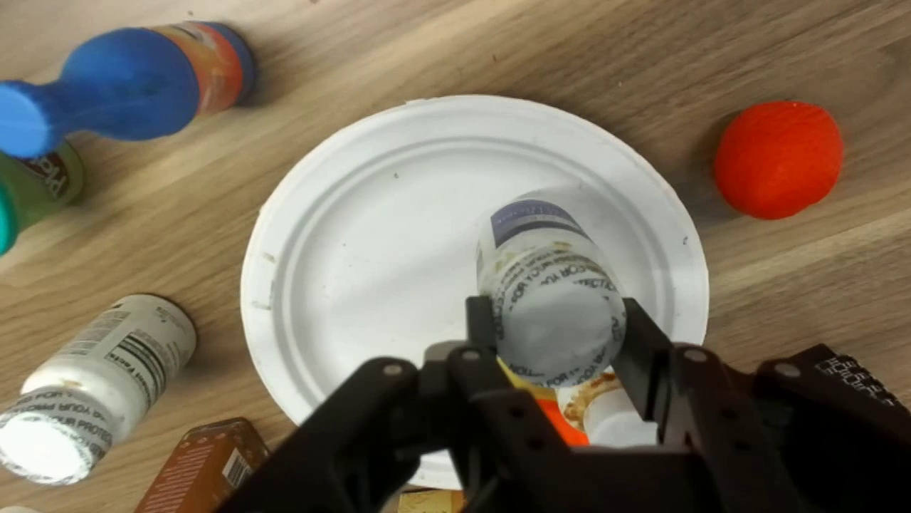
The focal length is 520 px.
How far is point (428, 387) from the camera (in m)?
0.121
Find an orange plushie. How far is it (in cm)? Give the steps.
Pixel: (778, 161)
Opposite edges: (778, 101), (778, 219)
Size in pixels = 219 − 101 = 118 px
Real size ≈ 4.4 cm
Depth = focal length × real size / size in pixels = 520 × 4.4 / 118 = 19.4 cm
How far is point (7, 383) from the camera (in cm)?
29.8
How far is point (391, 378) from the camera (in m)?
0.114
